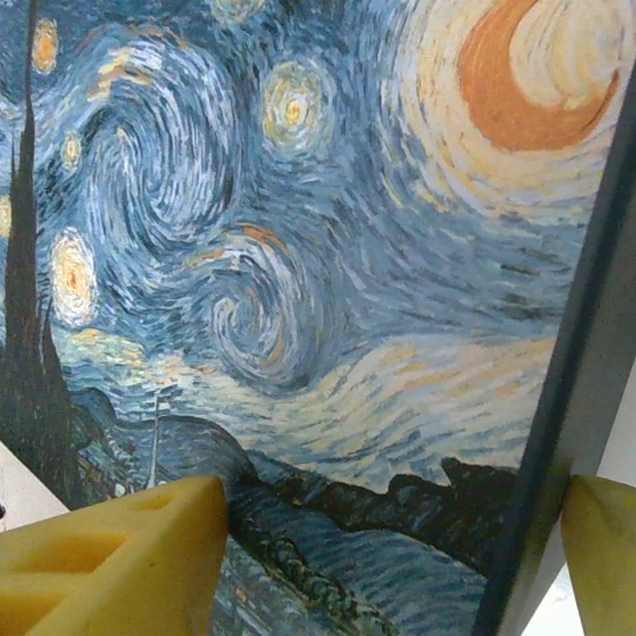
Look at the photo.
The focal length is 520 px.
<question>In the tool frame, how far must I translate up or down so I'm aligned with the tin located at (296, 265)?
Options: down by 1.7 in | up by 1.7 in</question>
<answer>up by 1.7 in</answer>
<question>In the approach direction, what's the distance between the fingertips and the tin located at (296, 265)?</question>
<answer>0.3 in</answer>
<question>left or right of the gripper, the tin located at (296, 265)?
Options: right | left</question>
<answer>left</answer>
